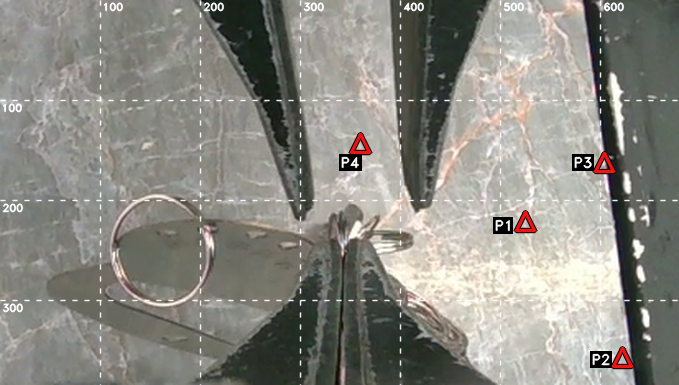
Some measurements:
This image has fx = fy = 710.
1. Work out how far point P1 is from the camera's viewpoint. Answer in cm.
From the lens, point P1 is about 34.0 cm away.
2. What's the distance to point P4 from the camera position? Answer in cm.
The z-distance from the camera to point P4 is 34.3 cm.
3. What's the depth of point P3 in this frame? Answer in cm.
Point P3 is at a depth of 35.5 cm.
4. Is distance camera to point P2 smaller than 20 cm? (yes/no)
No.
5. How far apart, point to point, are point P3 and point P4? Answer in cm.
Point P3 and point P4 sit about 12.4 cm from each other.
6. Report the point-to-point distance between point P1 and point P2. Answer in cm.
The direct distance between point P1 and point P2 works out to 7.5 cm.
